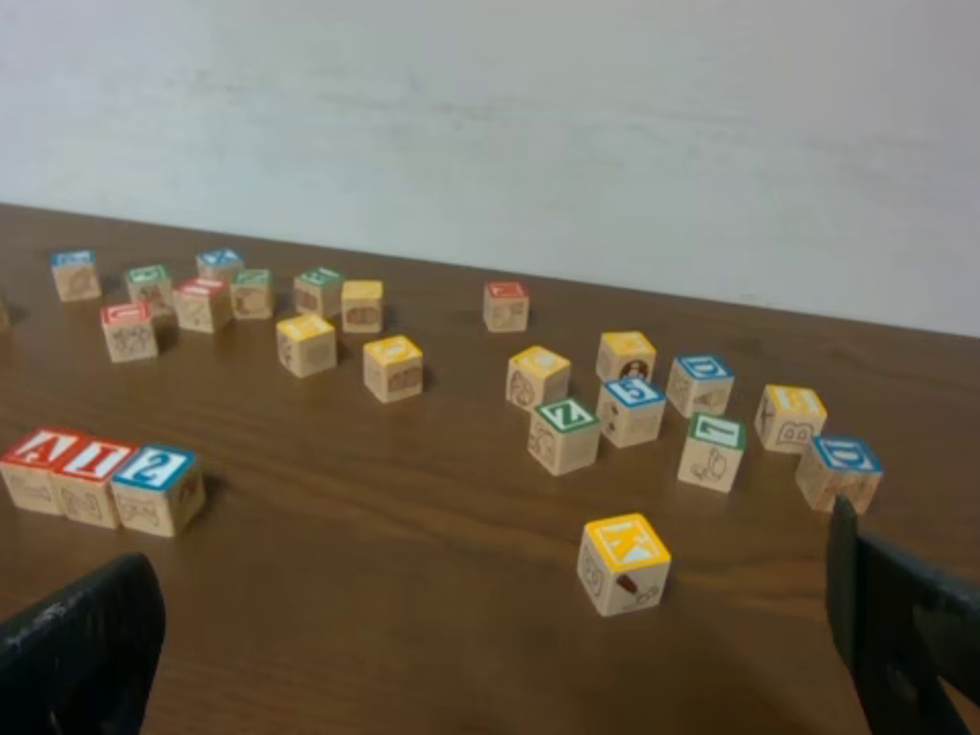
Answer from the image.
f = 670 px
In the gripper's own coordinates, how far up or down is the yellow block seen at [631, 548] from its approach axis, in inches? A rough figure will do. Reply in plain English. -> The up/down offset of the yellow block seen at [631, 548] from the tool axis, in the tool frame, is 5 in down.
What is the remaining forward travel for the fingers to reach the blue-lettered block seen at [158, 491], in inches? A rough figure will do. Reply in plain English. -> The remaining forward travel before the fingers are even with the blue-lettered block seen at [158, 491] is 7 in.
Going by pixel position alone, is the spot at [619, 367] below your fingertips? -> No.
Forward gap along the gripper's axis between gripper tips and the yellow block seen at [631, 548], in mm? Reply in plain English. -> Measured along the approach axis, the fingertips are short of the yellow block seen at [631, 548] by 164 mm.
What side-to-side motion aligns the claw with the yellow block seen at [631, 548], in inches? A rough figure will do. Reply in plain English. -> The horizontal offset in the image from the tool tip to the yellow block seen at [631, 548] is 3 in to the right.
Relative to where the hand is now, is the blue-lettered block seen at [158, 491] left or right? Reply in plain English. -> In the photo, the blue-lettered block seen at [158, 491] is found to the left of the gripper.
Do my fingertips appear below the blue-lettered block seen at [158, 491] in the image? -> Yes.
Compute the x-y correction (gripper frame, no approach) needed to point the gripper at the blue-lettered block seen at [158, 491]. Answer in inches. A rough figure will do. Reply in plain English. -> In the end effector's frame, pointing the fingers straight at the blue-lettered block seen at [158, 491] calls for a shift of 6 in to the left and 4 in down.
